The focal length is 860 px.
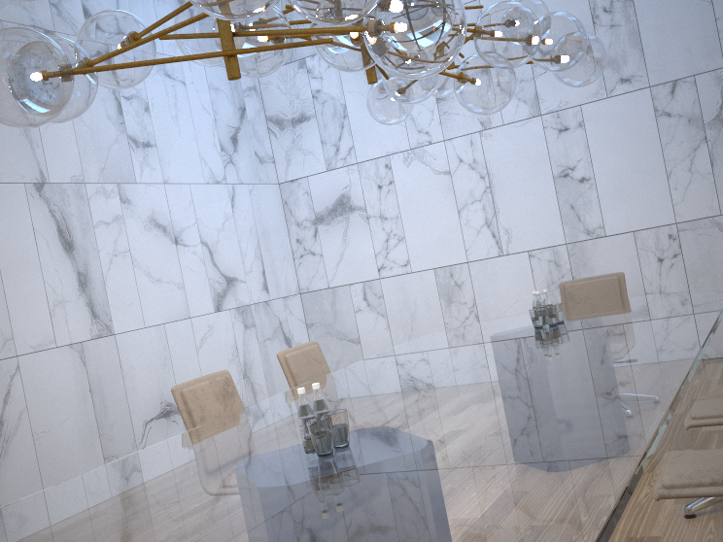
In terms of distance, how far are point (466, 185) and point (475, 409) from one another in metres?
5.85

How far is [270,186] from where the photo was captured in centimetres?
945

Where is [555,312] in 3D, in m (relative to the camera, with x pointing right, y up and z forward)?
(1.15, -0.25, 5.16)

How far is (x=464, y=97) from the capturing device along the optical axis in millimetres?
3912

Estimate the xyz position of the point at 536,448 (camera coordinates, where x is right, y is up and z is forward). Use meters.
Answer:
(0.46, -0.47, 2.29)

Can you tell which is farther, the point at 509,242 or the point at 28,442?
the point at 509,242

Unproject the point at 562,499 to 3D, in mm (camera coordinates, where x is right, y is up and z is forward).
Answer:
(419, -479, 1810)

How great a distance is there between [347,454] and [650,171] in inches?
238

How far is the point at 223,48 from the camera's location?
2.66 meters

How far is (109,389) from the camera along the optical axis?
677cm

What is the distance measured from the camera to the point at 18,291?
6146 millimetres

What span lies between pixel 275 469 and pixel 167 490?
34cm

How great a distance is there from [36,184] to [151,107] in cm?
170

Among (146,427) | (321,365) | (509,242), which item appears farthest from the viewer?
(509,242)

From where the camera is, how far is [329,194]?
9.34 metres

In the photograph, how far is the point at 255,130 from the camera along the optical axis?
30.7 ft

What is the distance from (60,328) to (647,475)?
13.9 feet

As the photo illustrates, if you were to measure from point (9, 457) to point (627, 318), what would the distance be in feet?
13.6

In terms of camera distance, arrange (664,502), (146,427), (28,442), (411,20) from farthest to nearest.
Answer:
(146,427) → (28,442) → (664,502) → (411,20)

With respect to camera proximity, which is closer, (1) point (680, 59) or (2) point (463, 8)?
(2) point (463, 8)

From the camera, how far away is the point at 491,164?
28.0ft

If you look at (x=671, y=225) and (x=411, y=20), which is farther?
(x=671, y=225)

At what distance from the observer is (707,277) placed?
7.75 m
